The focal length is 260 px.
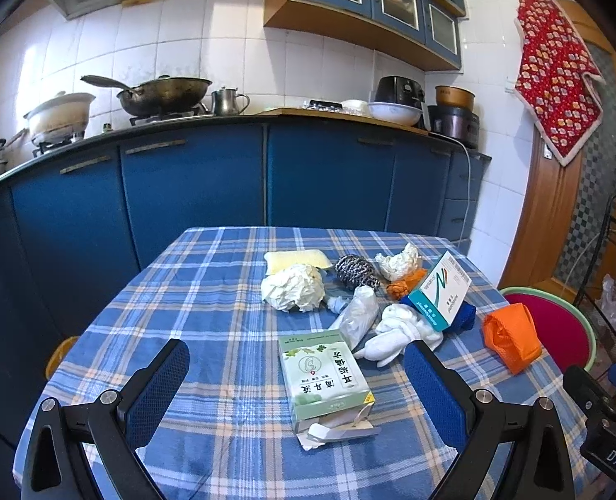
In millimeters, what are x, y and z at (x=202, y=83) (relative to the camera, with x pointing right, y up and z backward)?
(-333, 548, -648)

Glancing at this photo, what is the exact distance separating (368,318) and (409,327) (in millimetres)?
45

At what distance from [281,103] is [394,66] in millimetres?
795

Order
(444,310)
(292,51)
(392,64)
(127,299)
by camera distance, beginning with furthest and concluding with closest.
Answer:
(392,64) → (292,51) → (127,299) → (444,310)

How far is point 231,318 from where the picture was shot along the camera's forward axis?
0.267m

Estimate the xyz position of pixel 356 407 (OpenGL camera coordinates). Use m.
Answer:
(0.034, -0.107, -0.148)

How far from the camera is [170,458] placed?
0.116 meters

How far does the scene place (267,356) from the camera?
0.222 metres

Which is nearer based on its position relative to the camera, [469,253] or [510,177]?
[510,177]

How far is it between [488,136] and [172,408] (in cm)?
165.3

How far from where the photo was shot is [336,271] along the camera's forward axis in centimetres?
32.4

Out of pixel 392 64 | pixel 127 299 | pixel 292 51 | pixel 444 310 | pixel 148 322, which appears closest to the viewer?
pixel 444 310

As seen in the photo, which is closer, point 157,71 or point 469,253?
point 157,71

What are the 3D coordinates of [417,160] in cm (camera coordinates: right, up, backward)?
(42.7, 35.4, -89.3)

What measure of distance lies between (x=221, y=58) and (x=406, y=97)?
0.840 m

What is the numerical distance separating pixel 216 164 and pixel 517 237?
4.595 ft

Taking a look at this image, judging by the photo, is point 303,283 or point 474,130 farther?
point 474,130

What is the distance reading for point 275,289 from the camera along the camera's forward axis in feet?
0.877

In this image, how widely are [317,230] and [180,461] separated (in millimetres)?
453

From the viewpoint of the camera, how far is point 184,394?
171 mm

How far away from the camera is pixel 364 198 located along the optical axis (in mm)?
849

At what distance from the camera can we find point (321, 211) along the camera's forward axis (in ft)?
2.593

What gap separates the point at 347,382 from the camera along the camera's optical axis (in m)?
0.167
